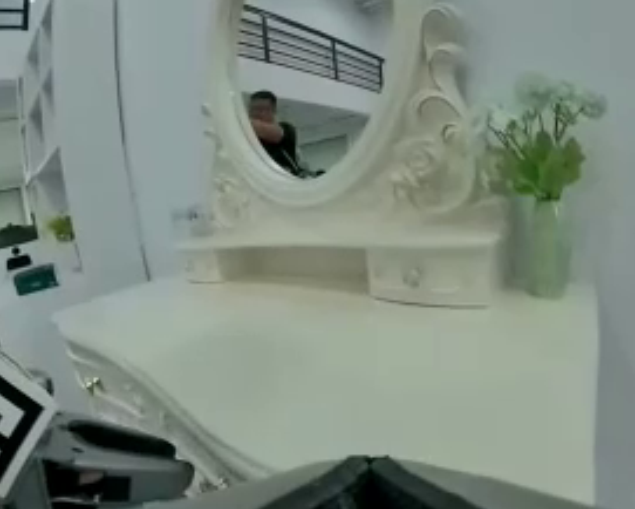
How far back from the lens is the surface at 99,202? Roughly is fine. That's 1285 millimetres.
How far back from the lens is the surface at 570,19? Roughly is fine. That's 378 millimetres.
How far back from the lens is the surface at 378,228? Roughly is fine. That's 548 millimetres.
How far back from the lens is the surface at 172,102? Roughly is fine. That's 1049 millimetres.
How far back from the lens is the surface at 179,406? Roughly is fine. That's 293 millimetres.
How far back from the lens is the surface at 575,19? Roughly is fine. That's 374 millimetres.
